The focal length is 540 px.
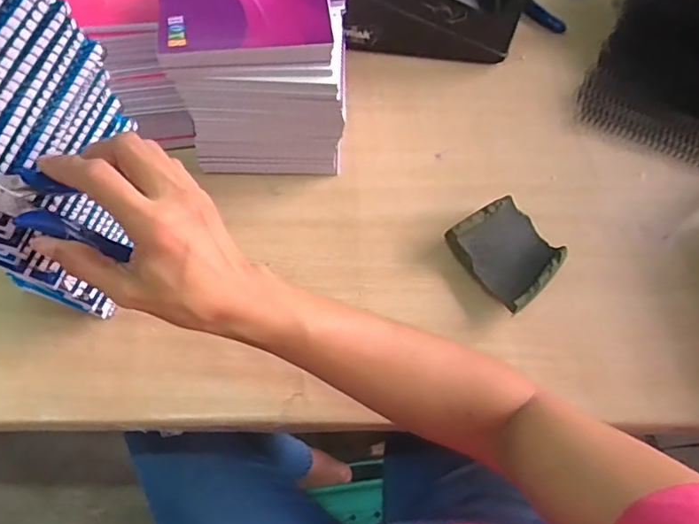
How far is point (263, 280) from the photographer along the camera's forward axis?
33.1 cm

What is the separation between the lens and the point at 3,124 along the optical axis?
27.2 cm

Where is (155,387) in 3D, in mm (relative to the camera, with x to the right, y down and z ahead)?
(-168, 108, 445)

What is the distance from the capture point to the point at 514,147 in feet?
1.958

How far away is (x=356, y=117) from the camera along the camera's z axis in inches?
22.98

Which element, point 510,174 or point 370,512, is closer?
point 510,174

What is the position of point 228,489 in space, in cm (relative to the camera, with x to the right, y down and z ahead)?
(-13.4, 24.9, 57.0)

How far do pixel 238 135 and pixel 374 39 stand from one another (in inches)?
8.47

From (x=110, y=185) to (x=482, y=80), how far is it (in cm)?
47.5

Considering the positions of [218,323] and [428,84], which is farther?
[428,84]

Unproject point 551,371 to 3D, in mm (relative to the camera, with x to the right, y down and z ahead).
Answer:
(175, 97, 499)

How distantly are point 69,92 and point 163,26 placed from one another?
0.375 feet

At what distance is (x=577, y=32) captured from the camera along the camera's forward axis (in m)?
0.660

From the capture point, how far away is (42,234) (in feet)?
0.912

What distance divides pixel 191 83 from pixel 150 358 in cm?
23.3

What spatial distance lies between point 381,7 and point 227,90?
0.733ft

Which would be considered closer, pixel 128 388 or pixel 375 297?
pixel 128 388

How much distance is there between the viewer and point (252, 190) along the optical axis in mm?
539

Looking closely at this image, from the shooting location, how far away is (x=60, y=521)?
3.872ft

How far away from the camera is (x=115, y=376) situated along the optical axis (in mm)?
445

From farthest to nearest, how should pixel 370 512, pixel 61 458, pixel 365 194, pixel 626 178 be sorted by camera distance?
pixel 61 458, pixel 370 512, pixel 626 178, pixel 365 194

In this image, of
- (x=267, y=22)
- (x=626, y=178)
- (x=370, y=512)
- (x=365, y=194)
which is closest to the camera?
(x=267, y=22)

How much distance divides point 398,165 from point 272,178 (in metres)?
0.130
